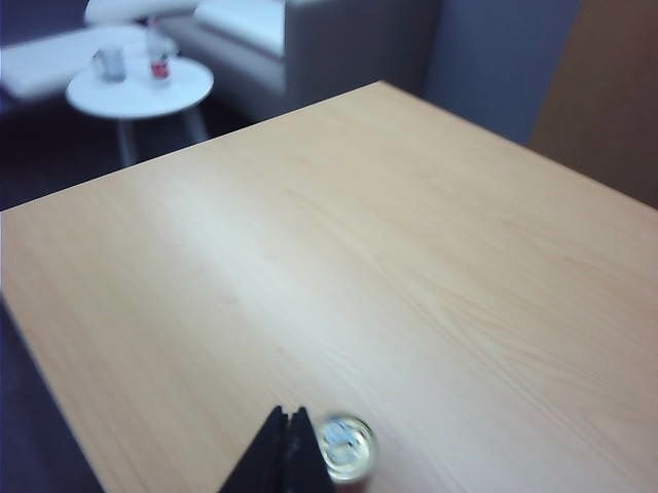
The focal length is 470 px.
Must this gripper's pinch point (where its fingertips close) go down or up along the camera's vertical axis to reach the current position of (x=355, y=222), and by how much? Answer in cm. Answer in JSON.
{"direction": "up", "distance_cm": 7.0}

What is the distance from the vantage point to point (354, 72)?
184.3cm

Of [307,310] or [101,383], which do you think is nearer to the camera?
[101,383]

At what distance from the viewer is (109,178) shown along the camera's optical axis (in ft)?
2.356

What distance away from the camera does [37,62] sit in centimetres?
162.9

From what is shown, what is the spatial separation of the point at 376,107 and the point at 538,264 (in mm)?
480

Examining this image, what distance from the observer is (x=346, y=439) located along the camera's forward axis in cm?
36.1

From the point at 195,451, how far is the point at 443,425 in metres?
0.230

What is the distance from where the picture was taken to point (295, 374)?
48.1 cm

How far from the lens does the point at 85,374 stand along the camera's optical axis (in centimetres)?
46.8

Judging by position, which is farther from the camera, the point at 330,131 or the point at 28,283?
the point at 330,131

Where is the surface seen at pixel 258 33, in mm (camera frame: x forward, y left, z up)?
(1753, 285, 791)

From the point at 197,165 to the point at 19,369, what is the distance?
2.979 feet

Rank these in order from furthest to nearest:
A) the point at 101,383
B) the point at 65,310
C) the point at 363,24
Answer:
the point at 363,24 → the point at 65,310 → the point at 101,383

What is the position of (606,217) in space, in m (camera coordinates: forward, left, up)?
(0.713, -0.411, 0.042)

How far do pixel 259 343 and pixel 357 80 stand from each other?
5.175 feet

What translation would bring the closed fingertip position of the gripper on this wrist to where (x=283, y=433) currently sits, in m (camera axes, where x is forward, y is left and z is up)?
(-0.002, 0.001, -0.001)

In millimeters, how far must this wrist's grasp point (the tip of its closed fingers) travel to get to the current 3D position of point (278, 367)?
404

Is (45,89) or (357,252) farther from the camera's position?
(45,89)

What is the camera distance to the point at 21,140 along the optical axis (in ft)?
6.922

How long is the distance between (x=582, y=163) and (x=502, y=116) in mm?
640

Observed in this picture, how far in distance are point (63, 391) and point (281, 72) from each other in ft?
4.807

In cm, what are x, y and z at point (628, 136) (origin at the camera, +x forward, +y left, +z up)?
(137.9, -86.3, 32.0)

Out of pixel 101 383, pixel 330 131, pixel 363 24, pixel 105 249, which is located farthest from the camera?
pixel 363 24

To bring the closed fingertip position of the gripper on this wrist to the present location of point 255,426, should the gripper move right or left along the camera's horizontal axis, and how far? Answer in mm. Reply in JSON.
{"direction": "left", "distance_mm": 65}

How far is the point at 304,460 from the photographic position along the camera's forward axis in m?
0.081

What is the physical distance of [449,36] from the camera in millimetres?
2130
